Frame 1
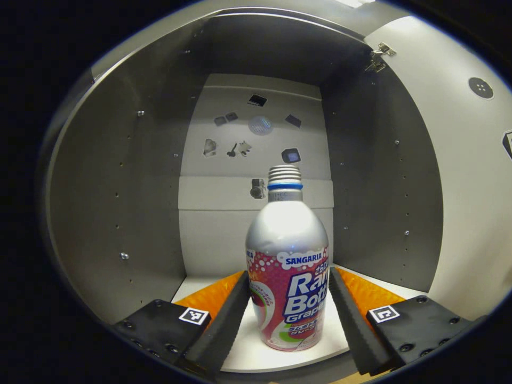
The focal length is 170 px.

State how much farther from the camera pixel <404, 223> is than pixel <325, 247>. Roughly 6.9 centimeters.
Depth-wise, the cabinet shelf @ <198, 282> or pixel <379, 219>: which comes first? Should be pixel <379, 219>.
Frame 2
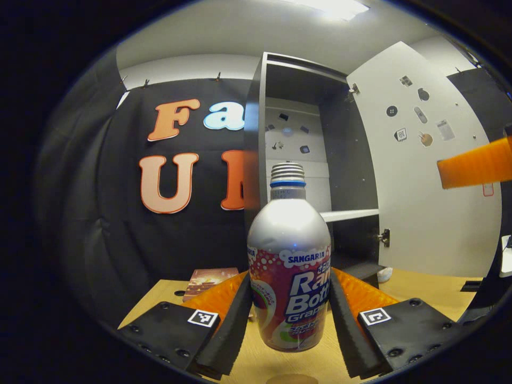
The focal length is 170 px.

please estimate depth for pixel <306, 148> Maybe 68.2 centimeters.
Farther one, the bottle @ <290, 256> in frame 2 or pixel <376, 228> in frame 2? Pixel <376, 228> in frame 2.
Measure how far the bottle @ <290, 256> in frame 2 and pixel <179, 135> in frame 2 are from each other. Straight line: 87.1 centimeters.
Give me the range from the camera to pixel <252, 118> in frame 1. 37.7 centimeters from the camera.
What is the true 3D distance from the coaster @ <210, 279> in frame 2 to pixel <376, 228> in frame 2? Somewhere around 53.2 centimeters.
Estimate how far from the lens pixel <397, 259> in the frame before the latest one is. Somewhere near 17.2 centimeters.
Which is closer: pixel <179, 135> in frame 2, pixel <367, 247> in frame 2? Pixel <367, 247> in frame 2 is nearer the lens.
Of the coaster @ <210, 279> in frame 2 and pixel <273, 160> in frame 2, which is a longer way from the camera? Pixel <273, 160> in frame 2 is the farther one.
